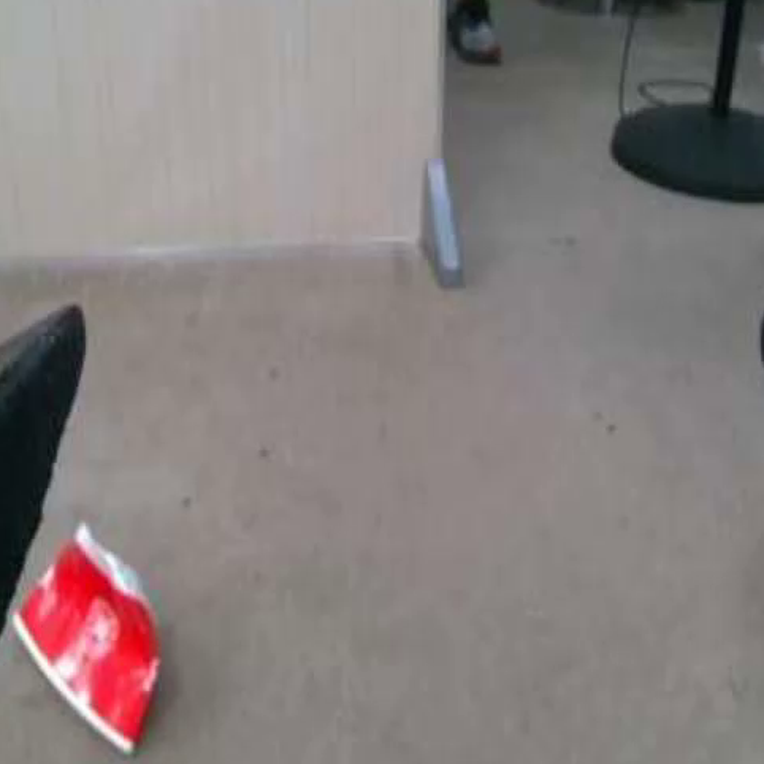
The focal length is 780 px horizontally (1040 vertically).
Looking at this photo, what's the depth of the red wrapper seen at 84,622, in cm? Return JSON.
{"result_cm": 62.1}
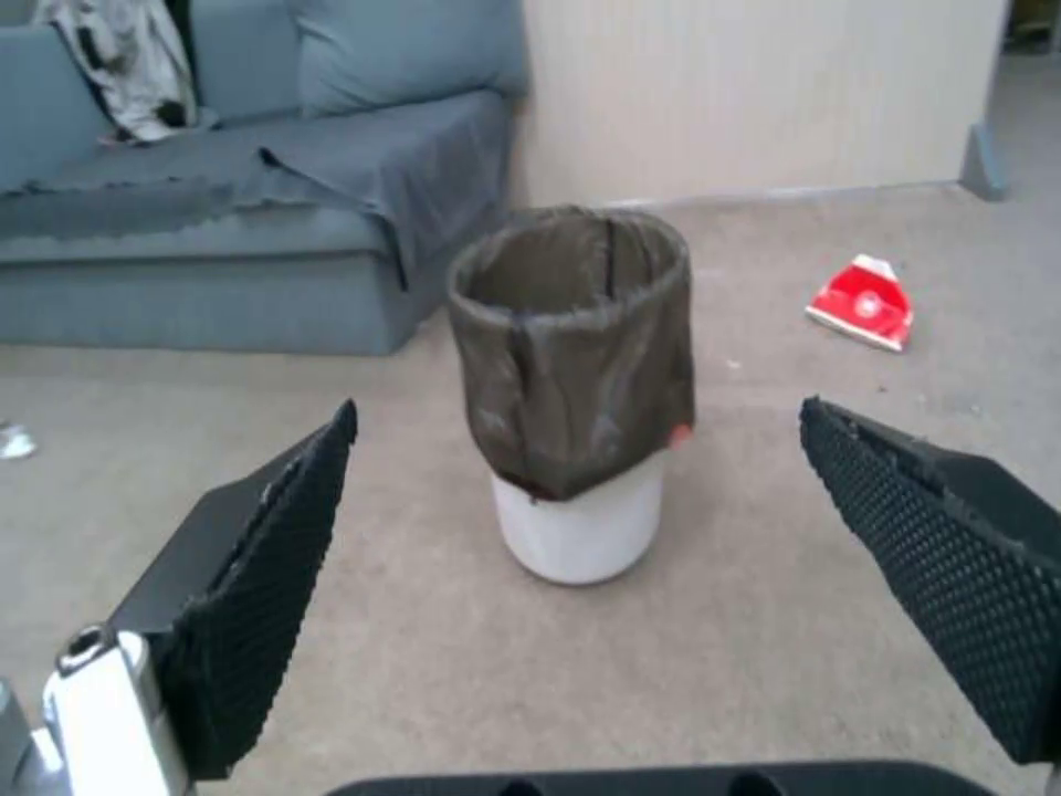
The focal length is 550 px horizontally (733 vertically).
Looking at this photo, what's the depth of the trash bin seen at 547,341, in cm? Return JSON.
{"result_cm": 42.6}
